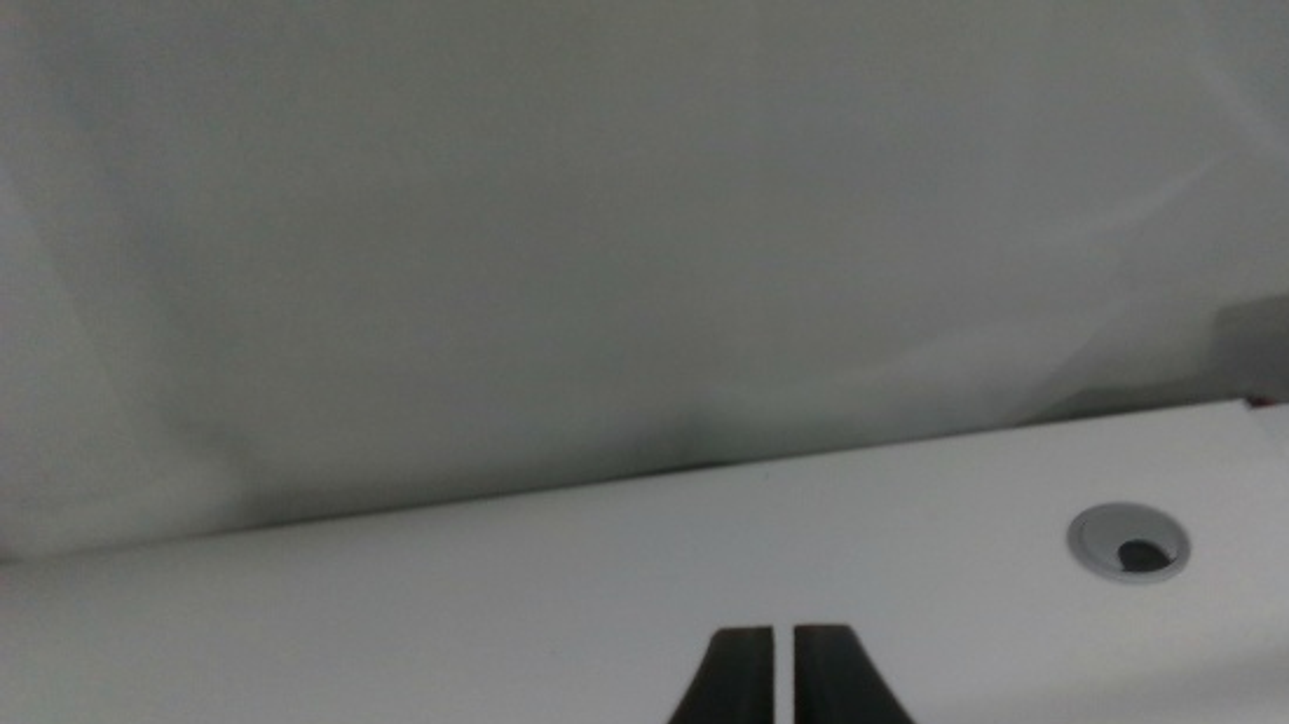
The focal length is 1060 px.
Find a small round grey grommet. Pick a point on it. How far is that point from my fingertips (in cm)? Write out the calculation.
Where the fingertips would meet: at (801, 713), depth ≈ 11.9 cm
Small round grey grommet: at (1128, 540), depth ≈ 51.5 cm
Ahead = object depth − fingertip depth = 51.5 − 11.9 = 39.6 cm
Right of the fingertips ≈ 18.3 cm
Down from the fingertips ≈ 2.3 cm
Distance = √(ahead² + right² + down²) = √(39.6² + 18.3² + 2.3²) = 43.7 cm
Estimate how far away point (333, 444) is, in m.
0.579
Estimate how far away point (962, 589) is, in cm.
50.0
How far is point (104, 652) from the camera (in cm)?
51.5
